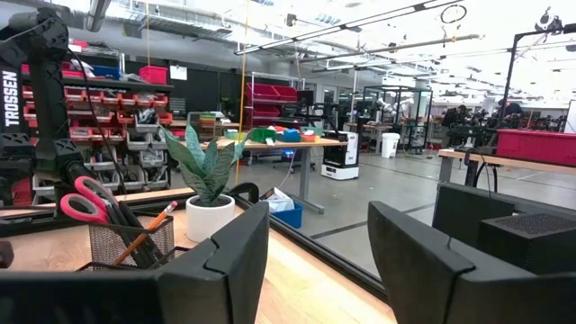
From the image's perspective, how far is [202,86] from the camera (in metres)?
4.662

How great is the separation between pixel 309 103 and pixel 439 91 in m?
2.812

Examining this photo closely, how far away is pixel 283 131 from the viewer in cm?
282.1

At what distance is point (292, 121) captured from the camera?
428.7 centimetres

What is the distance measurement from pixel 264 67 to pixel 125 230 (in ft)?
18.132

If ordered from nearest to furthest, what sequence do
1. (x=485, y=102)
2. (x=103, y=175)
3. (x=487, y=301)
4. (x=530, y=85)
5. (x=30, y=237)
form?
(x=487, y=301)
(x=30, y=237)
(x=103, y=175)
(x=530, y=85)
(x=485, y=102)

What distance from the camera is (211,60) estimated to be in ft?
17.080

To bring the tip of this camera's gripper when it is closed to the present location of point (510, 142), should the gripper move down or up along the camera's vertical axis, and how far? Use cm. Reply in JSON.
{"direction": "up", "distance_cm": 14.9}

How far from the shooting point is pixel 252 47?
17.692 feet

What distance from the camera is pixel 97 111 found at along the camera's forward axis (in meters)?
1.966

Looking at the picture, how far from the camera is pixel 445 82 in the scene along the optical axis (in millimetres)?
5600

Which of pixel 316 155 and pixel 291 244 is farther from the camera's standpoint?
pixel 316 155

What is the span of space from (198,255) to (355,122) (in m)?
4.994

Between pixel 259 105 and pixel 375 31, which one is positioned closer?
pixel 259 105

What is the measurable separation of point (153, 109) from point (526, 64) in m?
5.245

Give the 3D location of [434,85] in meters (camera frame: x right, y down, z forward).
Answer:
(2.862, -1.546, 5.706)

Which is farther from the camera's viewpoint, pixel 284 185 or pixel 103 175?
pixel 284 185

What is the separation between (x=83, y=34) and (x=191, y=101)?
1.853 m

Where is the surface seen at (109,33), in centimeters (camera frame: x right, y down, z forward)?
(-279.2, -201.4, 447.3)

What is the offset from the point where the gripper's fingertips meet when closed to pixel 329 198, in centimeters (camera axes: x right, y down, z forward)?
(50.3, 42.2, 356.9)

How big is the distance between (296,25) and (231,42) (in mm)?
1225

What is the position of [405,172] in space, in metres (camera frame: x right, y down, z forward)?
(2.095, 0.160, 5.233)

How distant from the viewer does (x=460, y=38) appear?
16.555 feet

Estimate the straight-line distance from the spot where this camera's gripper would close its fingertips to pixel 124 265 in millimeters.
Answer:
404

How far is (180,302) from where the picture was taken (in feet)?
0.131

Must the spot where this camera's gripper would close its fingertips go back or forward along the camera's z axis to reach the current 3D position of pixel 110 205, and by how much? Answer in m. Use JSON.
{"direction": "forward", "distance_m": 0.311}

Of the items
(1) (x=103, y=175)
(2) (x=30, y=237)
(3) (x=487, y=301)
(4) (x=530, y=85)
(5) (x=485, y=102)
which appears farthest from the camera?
(5) (x=485, y=102)
